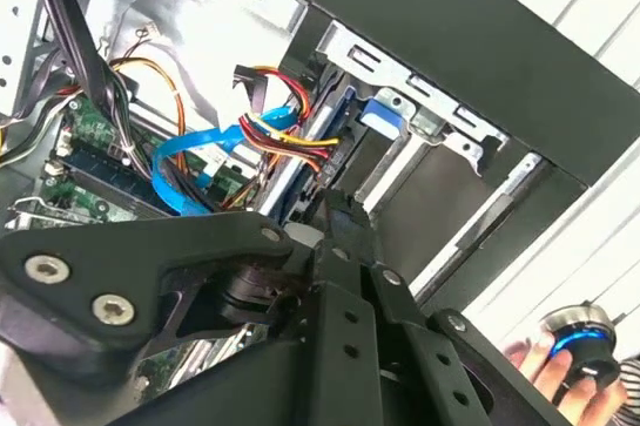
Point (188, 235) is 0.27 m above the table.
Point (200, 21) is 0.00 m above the table.
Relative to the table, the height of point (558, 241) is 0.00 m.
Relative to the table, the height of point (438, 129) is 0.15 m.
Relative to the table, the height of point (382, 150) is 0.15 m.
